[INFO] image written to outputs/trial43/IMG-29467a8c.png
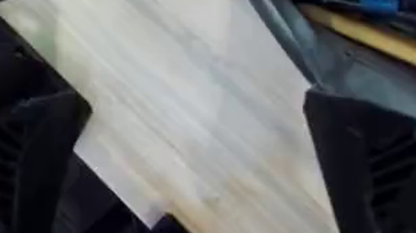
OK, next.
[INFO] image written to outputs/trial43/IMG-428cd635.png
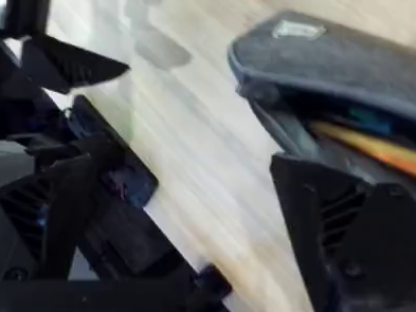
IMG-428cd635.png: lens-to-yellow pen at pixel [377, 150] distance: 314 millimeters
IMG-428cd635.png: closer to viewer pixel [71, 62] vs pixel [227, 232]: pixel [71, 62]
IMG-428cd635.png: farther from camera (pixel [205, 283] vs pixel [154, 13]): pixel [205, 283]
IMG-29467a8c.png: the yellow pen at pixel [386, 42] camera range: 300 millimeters
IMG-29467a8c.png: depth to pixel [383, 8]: 303 millimeters
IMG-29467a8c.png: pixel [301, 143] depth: 412 millimeters
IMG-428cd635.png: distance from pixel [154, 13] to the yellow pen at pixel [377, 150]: 298 millimeters
